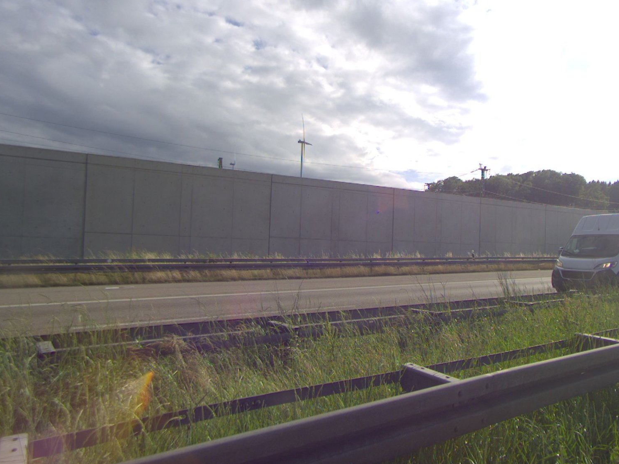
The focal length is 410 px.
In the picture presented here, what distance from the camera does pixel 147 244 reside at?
22824 millimetres

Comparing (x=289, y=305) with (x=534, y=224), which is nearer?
(x=289, y=305)

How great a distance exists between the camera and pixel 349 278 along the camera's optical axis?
59.2ft

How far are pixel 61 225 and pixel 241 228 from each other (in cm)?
914

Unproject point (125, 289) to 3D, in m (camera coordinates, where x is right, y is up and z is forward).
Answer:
(-5.77, -1.74, 13.30)

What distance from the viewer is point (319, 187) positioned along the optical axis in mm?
27874

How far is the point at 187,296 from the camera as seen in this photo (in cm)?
1167

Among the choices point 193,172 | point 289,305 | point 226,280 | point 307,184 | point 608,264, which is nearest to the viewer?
point 289,305

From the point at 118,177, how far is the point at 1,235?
5.57 metres

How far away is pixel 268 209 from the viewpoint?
85.8 ft

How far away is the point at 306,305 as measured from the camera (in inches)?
389

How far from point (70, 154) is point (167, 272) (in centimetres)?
888

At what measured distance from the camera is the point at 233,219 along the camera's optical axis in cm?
2510

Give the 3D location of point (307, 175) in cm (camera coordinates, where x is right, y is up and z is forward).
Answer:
(-12, 366, 2745)

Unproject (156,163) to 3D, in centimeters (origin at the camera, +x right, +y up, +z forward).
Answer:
(-837, 362, 2310)

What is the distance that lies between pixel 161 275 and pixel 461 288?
38.6ft

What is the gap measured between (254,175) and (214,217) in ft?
11.6

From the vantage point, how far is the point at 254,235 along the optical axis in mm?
25717

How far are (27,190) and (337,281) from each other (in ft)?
50.9

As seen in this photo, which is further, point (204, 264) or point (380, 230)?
point (380, 230)

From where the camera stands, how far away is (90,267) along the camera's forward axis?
16224 mm

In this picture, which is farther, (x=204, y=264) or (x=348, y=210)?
(x=348, y=210)

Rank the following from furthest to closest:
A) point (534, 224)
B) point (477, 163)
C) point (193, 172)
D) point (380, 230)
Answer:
point (477, 163)
point (534, 224)
point (380, 230)
point (193, 172)
